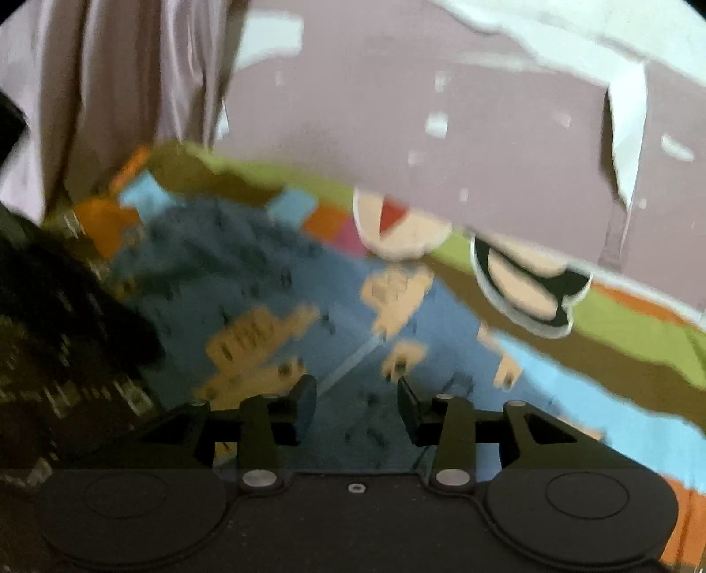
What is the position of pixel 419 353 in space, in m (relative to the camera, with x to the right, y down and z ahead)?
(0.041, 0.034, 0.216)

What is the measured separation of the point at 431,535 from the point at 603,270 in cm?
48.2

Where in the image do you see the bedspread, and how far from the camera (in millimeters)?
(618, 335), 258 millimeters

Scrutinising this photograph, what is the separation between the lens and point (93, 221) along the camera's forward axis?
26.8 centimetres

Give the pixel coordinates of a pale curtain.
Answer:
[110,88]

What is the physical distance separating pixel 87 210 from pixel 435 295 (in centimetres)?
37.9

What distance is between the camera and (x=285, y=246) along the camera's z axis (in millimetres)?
262

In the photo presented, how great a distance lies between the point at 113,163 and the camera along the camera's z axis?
420 millimetres

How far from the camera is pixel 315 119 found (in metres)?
0.397

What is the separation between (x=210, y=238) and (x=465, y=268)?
0.232 meters

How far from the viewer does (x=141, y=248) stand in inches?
9.07

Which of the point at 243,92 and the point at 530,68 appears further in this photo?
the point at 243,92

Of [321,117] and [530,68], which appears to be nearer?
[530,68]

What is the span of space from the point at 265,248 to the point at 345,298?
0.078 m

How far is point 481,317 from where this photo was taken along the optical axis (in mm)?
262

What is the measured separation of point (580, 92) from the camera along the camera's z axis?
0.264m

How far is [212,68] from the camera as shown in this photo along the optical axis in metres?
0.351

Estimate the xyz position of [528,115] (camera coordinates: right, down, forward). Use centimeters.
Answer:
(20.1, -22.1, 30.8)

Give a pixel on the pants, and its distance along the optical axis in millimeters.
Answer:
[265, 304], 233 millimeters

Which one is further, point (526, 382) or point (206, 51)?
point (206, 51)
